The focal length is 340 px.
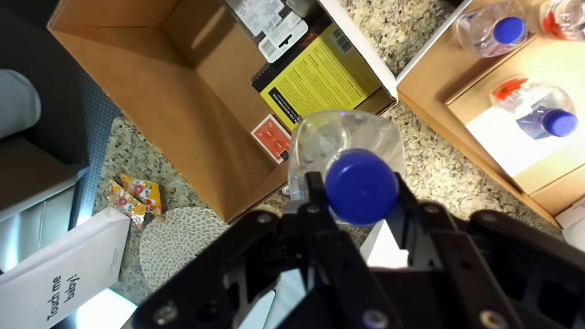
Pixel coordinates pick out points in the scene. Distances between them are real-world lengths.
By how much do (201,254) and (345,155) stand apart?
0.266ft

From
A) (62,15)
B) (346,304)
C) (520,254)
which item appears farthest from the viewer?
(62,15)

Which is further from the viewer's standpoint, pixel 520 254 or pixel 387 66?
pixel 387 66

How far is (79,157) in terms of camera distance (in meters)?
1.867

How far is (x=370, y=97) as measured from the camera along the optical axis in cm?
59.5

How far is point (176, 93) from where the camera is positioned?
612mm

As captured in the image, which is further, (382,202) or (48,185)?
(48,185)

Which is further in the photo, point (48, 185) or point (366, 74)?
point (48, 185)

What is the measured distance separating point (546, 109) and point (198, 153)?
504 mm

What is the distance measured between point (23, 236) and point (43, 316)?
142.7cm

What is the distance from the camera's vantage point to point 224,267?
96 millimetres

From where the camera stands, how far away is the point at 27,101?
67.79 inches

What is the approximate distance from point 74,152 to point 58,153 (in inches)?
4.65

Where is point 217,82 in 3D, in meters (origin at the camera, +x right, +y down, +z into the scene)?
(-0.162, -0.175, 0.702)

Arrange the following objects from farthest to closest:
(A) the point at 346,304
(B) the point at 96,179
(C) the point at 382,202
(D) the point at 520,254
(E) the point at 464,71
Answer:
(B) the point at 96,179, (E) the point at 464,71, (C) the point at 382,202, (D) the point at 520,254, (A) the point at 346,304

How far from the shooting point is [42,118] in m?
1.829

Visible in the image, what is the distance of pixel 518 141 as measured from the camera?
1.907 ft

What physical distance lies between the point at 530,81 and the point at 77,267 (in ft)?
2.751

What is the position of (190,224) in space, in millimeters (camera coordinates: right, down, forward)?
(-223, 126, 717)

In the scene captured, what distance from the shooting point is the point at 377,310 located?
7.2cm

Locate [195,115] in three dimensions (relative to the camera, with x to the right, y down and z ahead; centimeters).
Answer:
(-18.4, -9.3, 62.1)

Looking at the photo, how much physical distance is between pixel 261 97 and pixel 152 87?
0.209m

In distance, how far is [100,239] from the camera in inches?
26.45
